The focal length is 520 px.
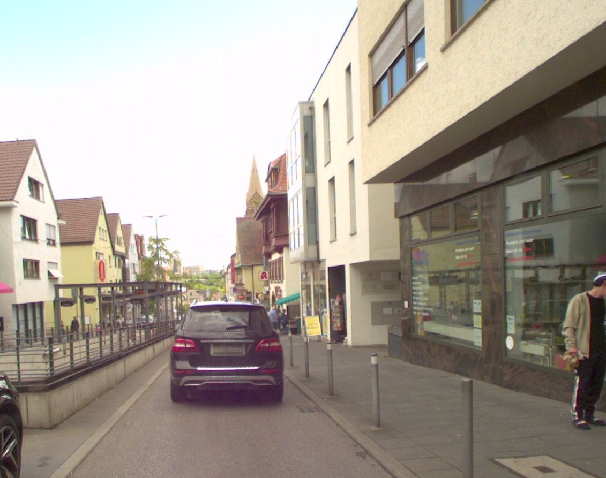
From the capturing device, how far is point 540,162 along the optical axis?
8049mm

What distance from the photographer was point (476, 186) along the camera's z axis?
973 cm

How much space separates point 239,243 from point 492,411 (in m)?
65.6

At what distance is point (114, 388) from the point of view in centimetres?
959

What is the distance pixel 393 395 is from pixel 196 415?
331cm

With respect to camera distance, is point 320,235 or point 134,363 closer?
point 134,363

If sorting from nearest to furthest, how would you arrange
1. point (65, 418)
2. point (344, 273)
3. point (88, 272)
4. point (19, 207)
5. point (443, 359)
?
1. point (65, 418)
2. point (443, 359)
3. point (344, 273)
4. point (19, 207)
5. point (88, 272)

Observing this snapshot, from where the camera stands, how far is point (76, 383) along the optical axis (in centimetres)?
728

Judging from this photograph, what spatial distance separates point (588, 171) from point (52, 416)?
7587 millimetres

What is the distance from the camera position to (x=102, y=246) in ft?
172

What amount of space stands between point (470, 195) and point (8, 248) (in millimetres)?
27070

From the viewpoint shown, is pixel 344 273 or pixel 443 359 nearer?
pixel 443 359

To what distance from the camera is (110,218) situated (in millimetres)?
62085

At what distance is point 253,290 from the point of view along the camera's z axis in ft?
228

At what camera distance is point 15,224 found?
28878mm

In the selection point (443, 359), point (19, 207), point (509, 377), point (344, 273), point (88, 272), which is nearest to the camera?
point (509, 377)

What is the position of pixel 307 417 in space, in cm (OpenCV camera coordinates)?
(3, 251, 725)

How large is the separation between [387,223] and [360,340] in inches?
173

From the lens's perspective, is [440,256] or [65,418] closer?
[65,418]

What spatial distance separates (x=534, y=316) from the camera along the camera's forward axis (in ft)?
32.6

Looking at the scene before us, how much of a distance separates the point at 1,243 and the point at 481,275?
27.7m

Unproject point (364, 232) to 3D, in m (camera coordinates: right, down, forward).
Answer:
(1.76, -0.14, 16.87)

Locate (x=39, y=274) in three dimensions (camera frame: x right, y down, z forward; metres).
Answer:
(-17.69, 2.26, 32.30)
